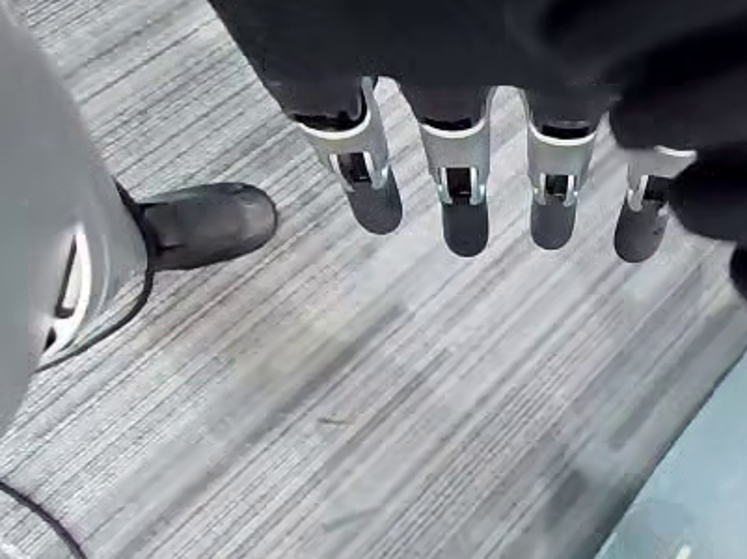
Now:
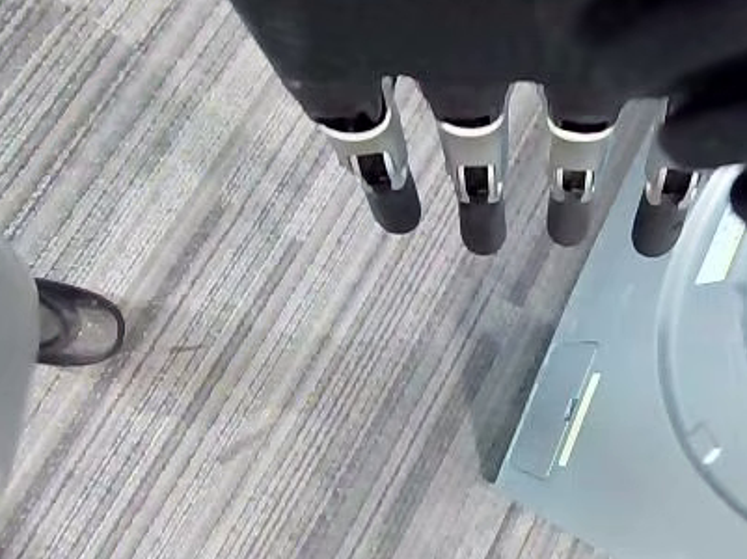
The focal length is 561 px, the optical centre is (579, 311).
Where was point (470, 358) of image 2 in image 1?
[560, 489]
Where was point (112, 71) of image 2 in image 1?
hidden
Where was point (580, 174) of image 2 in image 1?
on the gripper
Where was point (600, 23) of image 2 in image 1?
on the gripper
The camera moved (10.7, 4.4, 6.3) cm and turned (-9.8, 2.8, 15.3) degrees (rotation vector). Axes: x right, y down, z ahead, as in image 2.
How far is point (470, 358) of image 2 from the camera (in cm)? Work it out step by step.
In image 1: (560, 489)
Lens distortion: small
Corrected for the turn = (560, 489) rotated by (9.8, -2.8, -15.3) degrees = (567, 391)
Shift in x = 567 - 470 = 97 px
Pixels from centre = 567 - 579 = -12 px
Depth = (focal length × move right - pixels from centre × move ahead) / shift = (561 × 10.7 - (-12) × 6.3) / 97 = (6002.7 - (-75.6)) / 97 = 6078.3 / 97 = 62.7 cm
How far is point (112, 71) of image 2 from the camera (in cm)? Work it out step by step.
In image 1: hidden, so can't triangulate
Depth by eye ≈ 49.7 cm
